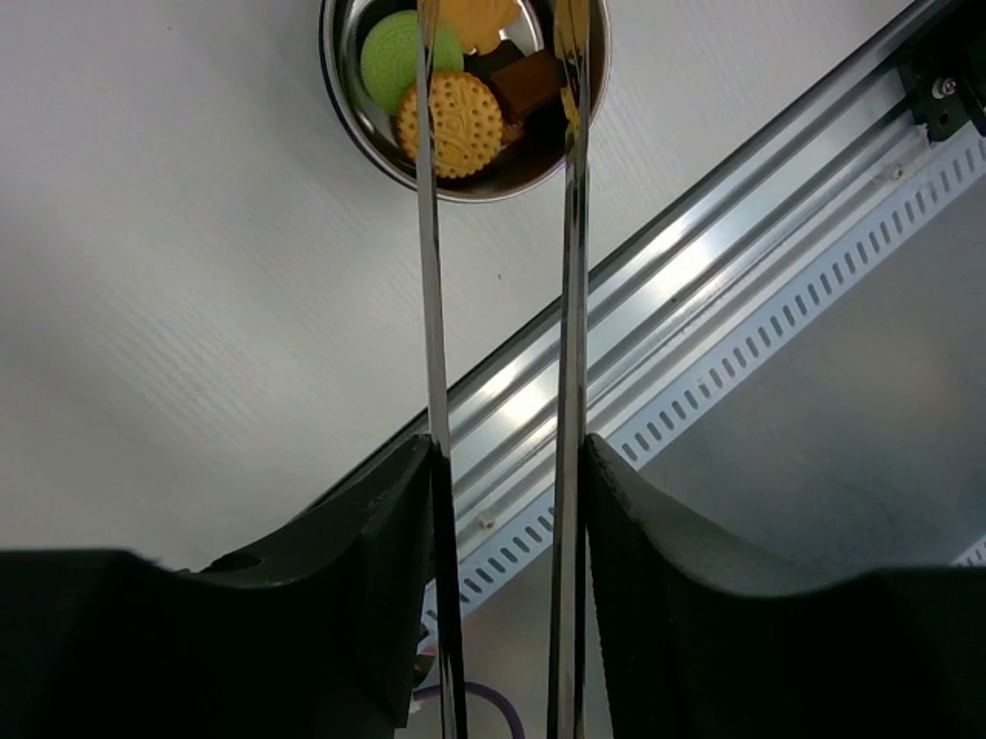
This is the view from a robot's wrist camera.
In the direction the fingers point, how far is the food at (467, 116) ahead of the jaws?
7.0 inches

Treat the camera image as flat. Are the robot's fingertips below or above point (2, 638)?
above

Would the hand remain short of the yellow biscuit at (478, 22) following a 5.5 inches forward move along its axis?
yes

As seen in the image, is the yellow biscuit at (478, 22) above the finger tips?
yes

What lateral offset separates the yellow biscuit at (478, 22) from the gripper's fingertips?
0.5 inches to the left

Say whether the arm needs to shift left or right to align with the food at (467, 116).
left

